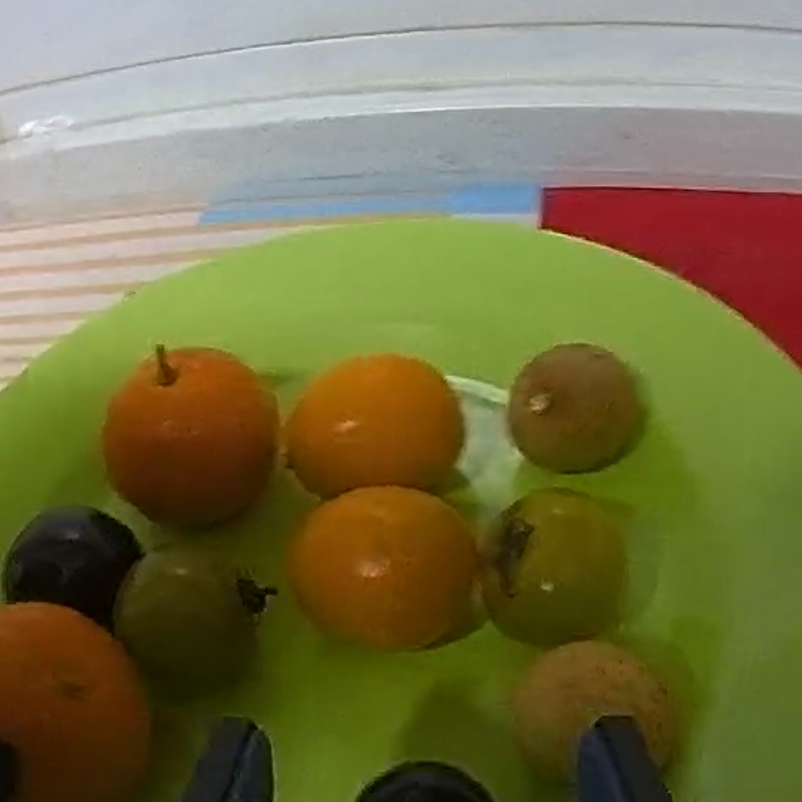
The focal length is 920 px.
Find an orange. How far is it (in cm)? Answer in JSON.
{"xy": [380, 562], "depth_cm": 16.1}
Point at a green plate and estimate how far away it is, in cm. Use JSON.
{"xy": [762, 602], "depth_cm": 16.1}
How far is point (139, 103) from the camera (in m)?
0.27
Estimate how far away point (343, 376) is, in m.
0.19
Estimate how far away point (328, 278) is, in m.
0.24
